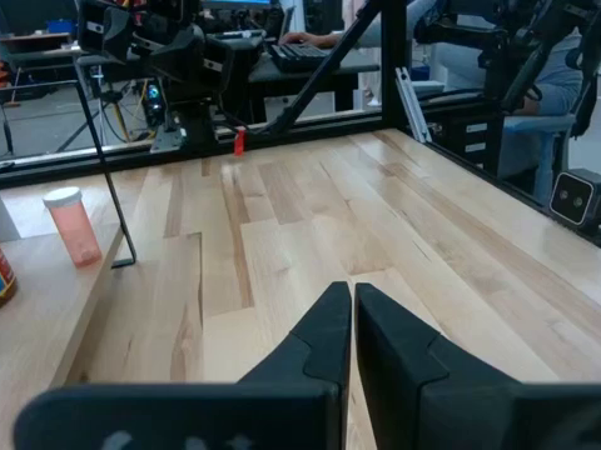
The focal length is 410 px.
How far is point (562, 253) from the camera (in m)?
0.316
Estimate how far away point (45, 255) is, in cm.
30.3
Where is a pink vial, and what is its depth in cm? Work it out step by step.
Pixel: (74, 233)
Endpoints: (59, 231), (88, 221)
Size in the image = √((88 − 59)² + (231 − 221)²) = 31 px
True size ≈ 2.1 cm
Distance = focal length × true size ÷ size in the image = 410 × 2.1 ÷ 31 = 27.8 cm
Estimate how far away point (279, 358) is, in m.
0.066
